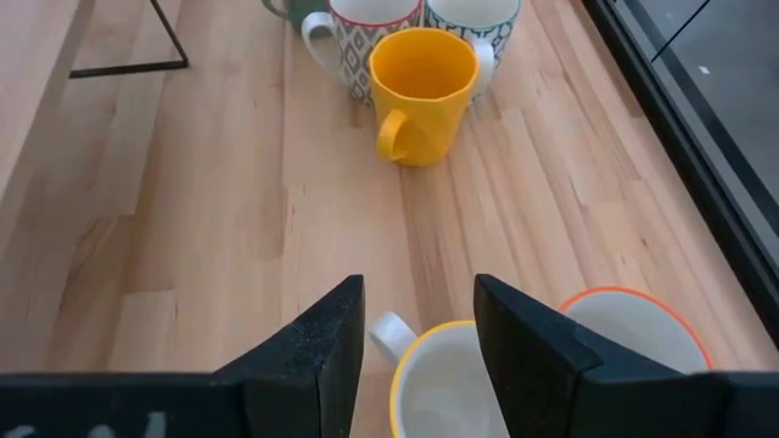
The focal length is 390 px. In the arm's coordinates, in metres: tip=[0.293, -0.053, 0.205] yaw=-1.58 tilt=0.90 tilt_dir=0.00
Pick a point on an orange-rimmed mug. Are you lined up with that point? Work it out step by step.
Orange-rimmed mug: at (633, 329)
Spot straight below the gripper: (412, 366)
Error right in the image ≈ 0.130 m
Error up in the image ≈ 0.024 m
Image right, in the arm's axes = (cos(yaw), sin(yaw)) = (cos(-1.58), sin(-1.58)) = (-0.009, -1.000)
Image up, in the arm's axes = (-sin(yaw), cos(yaw)) = (1.000, -0.009)
Move = error right × image right + error up × image up = 0.130 × (-0.009, -1.000) + 0.024 × (1.000, -0.009) = (0.023, -0.130) m
Target = tip + move = (0.293, -0.053) + (0.023, -0.130) = (0.316, -0.183) m
Length of the move = √(0.023² + (-0.130)²) = 0.132 m
Lined up (within 0.02 m)? 0.132 ≥ 0.02, so no
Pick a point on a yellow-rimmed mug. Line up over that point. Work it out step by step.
Yellow-rimmed mug: at (444, 383)
Spot straight below the gripper: (412, 366)
Error right in the image ≈ 0.019 m
Error up in the image ≈ -0.005 m
Image right, in the arm's axes = (cos(yaw), sin(yaw)) = (cos(-1.58), sin(-1.58)) = (-0.009, -1.000)
Image up, in the arm's axes = (-sin(yaw), cos(yaw)) = (1.000, -0.009)
Move = error right × image right + error up × image up = 0.019 × (-0.009, -1.000) + (-0.005) × (1.000, -0.009) = (-0.005, -0.019) m
Target = tip + move = (0.293, -0.053) + (-0.005, -0.019) = (0.288, -0.072) m
Length of the move = √((-0.005)² + (-0.019)²) = 0.01965 m
Lined up to begin with (within 0.02 m)? 0.01965 < 0.02, so yes
